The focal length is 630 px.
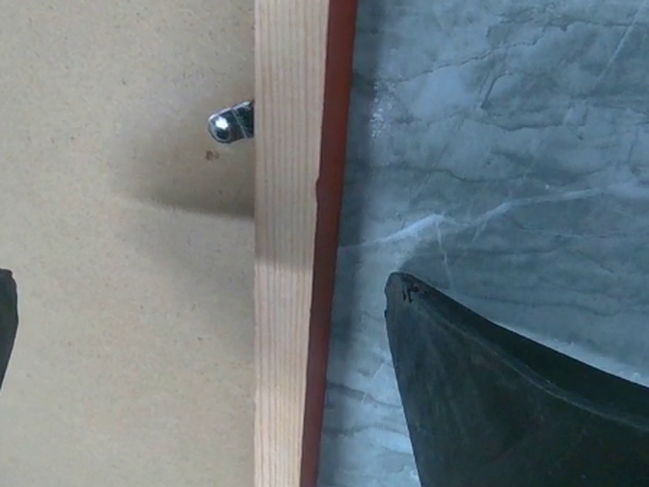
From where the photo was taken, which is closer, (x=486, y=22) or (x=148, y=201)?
(x=486, y=22)

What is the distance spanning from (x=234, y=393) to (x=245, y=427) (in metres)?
0.014

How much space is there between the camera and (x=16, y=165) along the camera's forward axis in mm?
173

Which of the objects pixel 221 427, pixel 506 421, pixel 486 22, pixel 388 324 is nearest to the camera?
pixel 506 421

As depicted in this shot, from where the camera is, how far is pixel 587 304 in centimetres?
14.5

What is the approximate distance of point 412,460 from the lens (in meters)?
0.191

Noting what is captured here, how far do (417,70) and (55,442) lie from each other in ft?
0.690

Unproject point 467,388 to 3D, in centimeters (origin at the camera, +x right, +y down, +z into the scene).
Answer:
(2.2, 2.3, 10.5)

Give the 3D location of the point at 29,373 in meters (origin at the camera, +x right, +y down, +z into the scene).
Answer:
(-0.112, 0.050, 0.227)

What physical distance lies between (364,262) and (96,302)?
0.294 ft

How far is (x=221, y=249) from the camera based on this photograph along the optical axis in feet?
0.535

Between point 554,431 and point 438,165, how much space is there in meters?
0.071

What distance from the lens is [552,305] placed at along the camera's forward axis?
14.8 centimetres

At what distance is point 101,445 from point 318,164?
0.163m

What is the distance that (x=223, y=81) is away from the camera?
13.7 centimetres

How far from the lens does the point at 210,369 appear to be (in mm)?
190

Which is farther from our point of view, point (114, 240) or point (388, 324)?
point (114, 240)

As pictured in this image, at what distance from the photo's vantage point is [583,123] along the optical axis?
12.5 cm

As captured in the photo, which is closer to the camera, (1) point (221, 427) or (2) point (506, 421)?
(2) point (506, 421)

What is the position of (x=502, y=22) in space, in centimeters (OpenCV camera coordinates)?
(3.2, -4.1, 12.0)

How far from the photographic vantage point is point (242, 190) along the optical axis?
15.2 cm

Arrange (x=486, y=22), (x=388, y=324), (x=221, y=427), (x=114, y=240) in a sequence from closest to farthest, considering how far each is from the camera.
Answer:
(x=486, y=22)
(x=388, y=324)
(x=114, y=240)
(x=221, y=427)
